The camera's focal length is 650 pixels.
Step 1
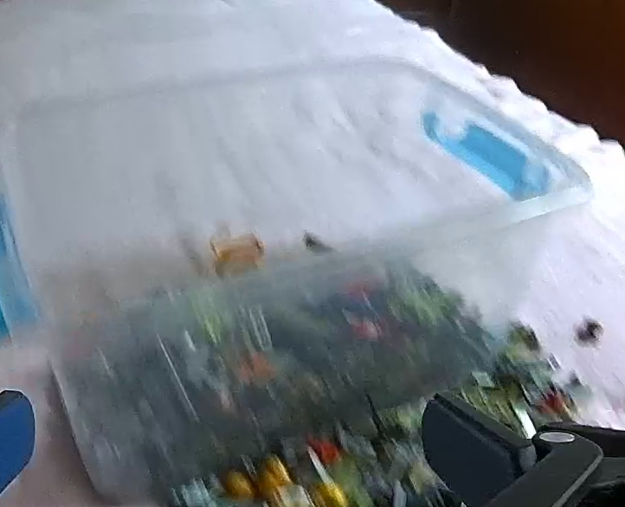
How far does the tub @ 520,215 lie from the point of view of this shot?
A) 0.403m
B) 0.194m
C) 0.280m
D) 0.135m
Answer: C)
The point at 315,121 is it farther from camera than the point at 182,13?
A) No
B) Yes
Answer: A)
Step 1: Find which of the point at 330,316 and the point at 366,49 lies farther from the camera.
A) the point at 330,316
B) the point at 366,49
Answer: B)
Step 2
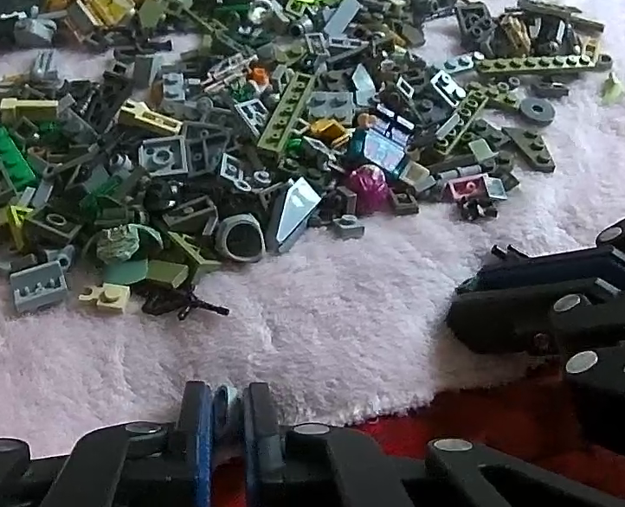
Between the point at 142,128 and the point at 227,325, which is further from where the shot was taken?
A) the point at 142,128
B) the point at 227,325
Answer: A)
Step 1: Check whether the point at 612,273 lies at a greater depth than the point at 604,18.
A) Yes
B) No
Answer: B)
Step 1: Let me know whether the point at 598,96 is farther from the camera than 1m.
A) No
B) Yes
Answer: B)
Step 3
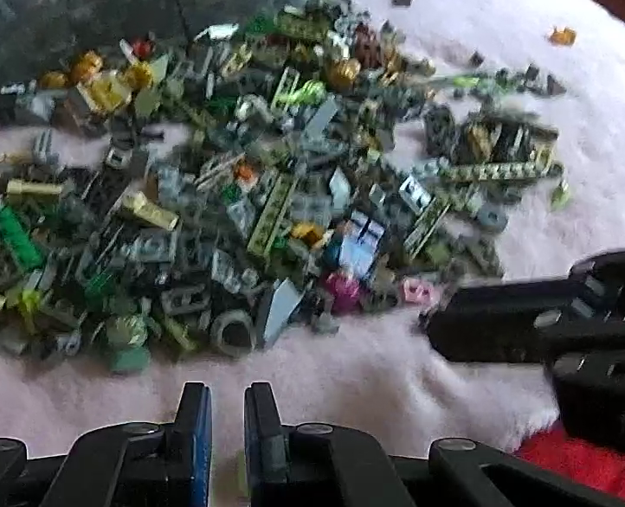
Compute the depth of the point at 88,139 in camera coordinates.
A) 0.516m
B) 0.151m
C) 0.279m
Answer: C)
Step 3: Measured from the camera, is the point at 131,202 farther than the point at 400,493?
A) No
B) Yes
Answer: B)
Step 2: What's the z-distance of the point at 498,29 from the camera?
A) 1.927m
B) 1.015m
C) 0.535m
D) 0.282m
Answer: D)
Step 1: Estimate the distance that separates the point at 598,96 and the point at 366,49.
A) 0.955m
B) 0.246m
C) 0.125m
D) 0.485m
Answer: A)
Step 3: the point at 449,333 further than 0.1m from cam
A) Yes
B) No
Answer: A)
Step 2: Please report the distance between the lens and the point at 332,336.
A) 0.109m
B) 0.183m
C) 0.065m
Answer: B)
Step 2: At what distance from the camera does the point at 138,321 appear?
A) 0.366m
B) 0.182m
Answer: B)
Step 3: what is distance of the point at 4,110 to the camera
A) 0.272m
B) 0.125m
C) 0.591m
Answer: A)
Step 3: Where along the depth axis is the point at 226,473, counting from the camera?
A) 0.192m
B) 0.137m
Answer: A)
